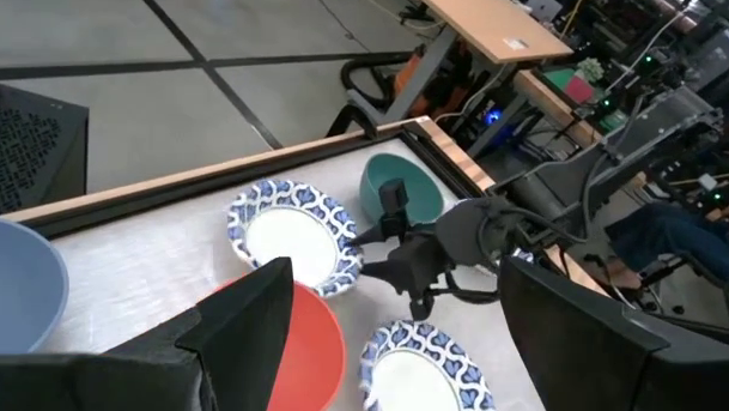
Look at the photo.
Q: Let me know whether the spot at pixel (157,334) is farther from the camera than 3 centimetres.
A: Yes.
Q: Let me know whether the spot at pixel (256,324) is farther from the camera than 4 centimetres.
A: Yes.
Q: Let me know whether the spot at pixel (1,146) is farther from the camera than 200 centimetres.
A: No.
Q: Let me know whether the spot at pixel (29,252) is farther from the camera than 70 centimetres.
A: No.
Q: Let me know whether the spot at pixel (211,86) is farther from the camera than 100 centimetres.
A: Yes.
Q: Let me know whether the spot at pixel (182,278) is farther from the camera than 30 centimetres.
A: Yes.
